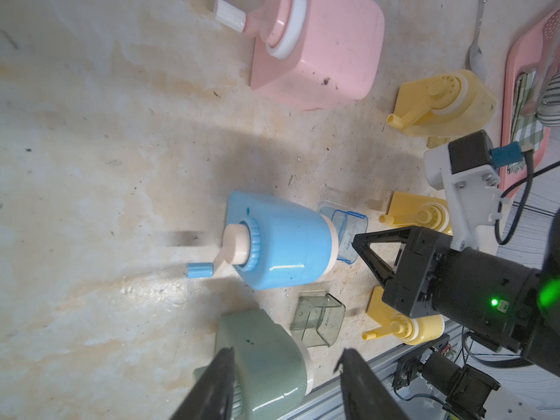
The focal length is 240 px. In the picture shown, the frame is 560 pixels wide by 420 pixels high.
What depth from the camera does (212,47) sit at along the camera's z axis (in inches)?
6.90

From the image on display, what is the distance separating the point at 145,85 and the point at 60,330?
0.561ft

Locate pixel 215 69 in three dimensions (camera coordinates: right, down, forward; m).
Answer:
(-0.048, -0.098, 0.179)

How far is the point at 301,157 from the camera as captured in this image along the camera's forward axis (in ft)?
0.78

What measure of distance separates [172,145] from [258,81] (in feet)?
0.26

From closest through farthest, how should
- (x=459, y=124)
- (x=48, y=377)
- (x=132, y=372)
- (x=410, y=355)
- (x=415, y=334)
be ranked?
(x=48, y=377) < (x=132, y=372) < (x=459, y=124) < (x=415, y=334) < (x=410, y=355)

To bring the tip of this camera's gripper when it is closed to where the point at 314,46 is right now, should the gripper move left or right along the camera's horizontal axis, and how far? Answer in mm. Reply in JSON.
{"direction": "right", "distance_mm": 20}

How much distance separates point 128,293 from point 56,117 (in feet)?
0.40

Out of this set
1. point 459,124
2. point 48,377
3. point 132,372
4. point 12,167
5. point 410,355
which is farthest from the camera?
point 410,355

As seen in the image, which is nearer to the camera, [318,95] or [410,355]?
[318,95]

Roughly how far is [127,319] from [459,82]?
353 millimetres

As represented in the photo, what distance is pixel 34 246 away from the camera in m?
0.15

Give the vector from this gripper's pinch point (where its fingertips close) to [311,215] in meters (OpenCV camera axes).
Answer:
(0.024, -0.049, 0.081)

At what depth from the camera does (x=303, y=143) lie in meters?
0.23

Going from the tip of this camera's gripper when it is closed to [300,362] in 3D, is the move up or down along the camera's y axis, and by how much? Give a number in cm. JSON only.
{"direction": "down", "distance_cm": 6.9}

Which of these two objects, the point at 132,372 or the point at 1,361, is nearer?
the point at 1,361

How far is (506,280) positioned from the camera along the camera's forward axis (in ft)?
0.51

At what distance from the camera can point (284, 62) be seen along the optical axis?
0.15m

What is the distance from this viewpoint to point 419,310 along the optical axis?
0.18 meters

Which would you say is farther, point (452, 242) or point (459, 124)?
point (459, 124)

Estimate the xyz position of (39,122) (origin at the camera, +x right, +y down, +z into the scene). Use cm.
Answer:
(-13.9, -4.7, 13.6)

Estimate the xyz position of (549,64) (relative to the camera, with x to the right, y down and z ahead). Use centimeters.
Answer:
(49.3, -25.1, 44.3)

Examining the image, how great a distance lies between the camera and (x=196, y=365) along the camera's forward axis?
22.7cm

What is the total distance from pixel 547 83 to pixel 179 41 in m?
0.66

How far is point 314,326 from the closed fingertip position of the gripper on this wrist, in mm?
226

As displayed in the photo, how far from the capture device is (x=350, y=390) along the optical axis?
0.08 meters

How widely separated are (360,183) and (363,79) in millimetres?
148
